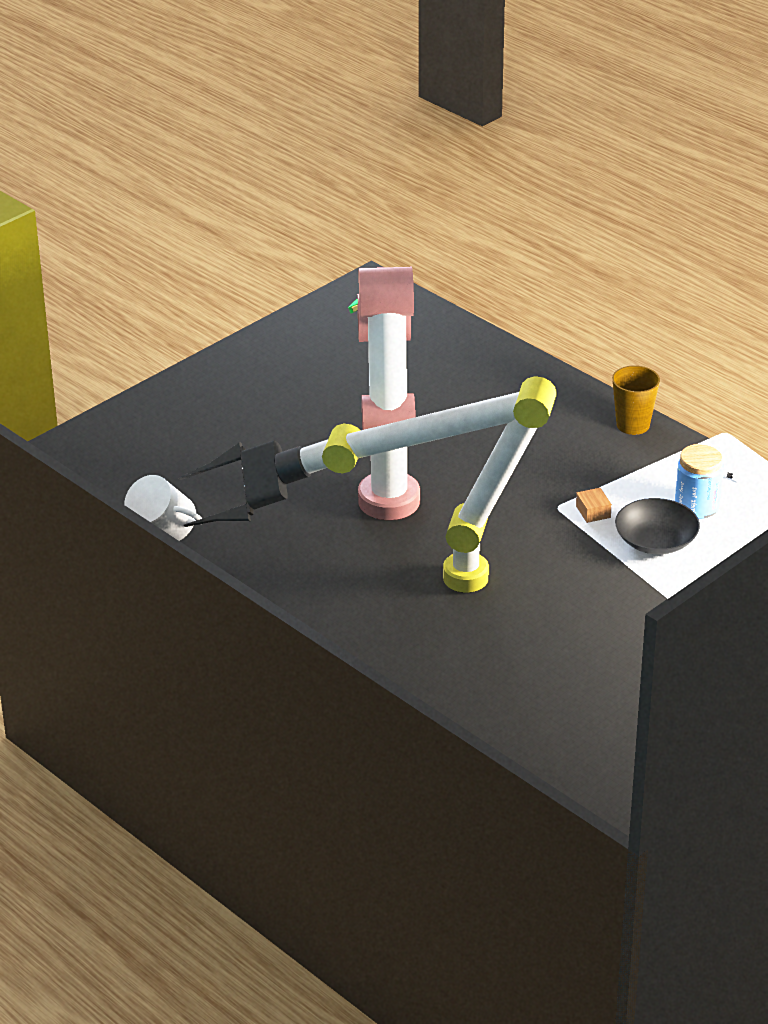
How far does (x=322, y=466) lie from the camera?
13.769 ft

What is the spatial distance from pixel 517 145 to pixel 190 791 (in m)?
2.86

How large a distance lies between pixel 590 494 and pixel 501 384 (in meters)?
0.41

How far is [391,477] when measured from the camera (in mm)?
4347

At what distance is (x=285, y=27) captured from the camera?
24.135 ft

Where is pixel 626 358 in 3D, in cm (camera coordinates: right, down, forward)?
(57.7, -36.5, 595.8)

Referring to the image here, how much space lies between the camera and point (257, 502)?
4213 mm

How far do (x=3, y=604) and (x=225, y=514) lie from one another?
0.63 metres

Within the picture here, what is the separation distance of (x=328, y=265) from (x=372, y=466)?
202.4cm

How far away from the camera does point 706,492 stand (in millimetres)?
4333

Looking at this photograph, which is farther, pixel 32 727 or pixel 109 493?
pixel 32 727

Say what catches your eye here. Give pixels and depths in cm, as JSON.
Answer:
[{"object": "jar", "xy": [700, 479], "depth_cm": 431.6}, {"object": "bowl", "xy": [657, 525], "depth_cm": 435.5}]

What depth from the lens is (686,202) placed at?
6.54 meters

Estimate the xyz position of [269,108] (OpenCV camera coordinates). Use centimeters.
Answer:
(-31.8, -112.2, 696.1)

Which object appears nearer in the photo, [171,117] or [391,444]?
[391,444]

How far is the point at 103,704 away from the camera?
454.4 cm

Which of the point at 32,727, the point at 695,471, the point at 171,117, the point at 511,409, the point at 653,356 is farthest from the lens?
the point at 171,117

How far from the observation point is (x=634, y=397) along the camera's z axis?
4.51 metres
